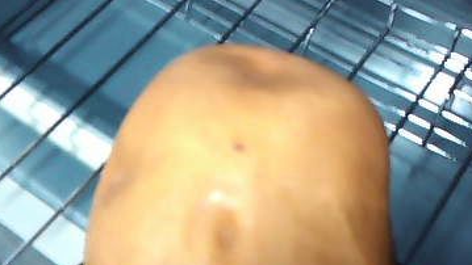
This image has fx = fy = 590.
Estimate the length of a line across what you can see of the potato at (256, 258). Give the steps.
True span ≈ 5.2 cm
Opposite edges: (86, 258), (392, 258)
Span in pixels = 392 − 86 = 306 px
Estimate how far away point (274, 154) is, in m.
0.09
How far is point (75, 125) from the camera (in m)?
0.25
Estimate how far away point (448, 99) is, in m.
0.27
